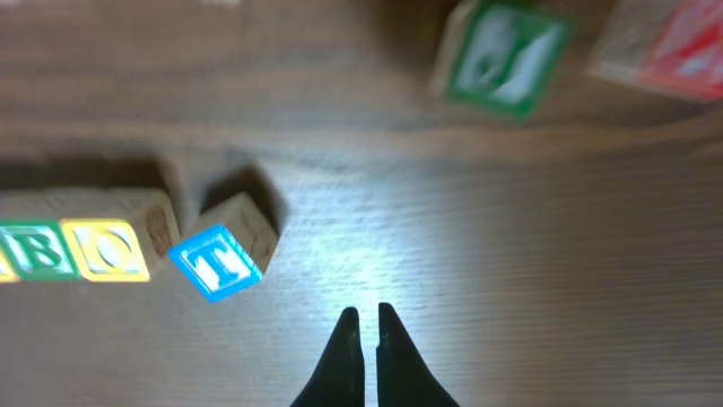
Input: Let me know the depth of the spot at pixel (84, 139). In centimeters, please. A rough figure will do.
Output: 17 centimeters
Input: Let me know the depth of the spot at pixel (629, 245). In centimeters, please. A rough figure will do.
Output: 18 centimeters
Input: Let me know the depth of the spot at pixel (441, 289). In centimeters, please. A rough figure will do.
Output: 19 centimeters
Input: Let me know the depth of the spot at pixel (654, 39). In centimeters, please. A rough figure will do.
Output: 11 centimeters
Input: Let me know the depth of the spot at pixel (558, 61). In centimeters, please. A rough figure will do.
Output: 14 centimeters
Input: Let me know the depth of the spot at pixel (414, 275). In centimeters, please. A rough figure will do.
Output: 19 centimeters
